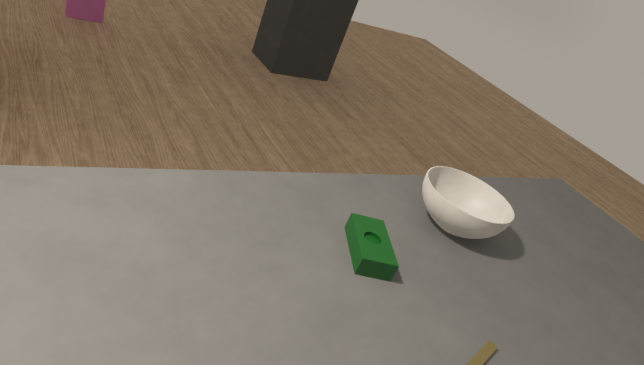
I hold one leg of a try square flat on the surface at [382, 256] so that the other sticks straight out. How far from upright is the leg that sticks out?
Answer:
about 0 deg
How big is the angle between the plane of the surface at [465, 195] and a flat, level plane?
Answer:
about 57 deg
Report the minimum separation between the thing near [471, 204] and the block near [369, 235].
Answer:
about 8 cm
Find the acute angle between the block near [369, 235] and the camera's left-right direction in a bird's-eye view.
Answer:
about 84 deg
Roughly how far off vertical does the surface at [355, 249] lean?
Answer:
about 1 deg
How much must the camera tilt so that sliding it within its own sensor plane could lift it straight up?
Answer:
about 29 deg
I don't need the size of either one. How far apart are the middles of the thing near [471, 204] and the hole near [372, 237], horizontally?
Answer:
about 18 cm
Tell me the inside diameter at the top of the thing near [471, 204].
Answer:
about 12 cm
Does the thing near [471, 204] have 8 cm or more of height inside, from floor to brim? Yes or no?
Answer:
no
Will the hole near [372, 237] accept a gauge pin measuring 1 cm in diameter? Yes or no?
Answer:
yes
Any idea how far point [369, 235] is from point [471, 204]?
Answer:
about 22 cm
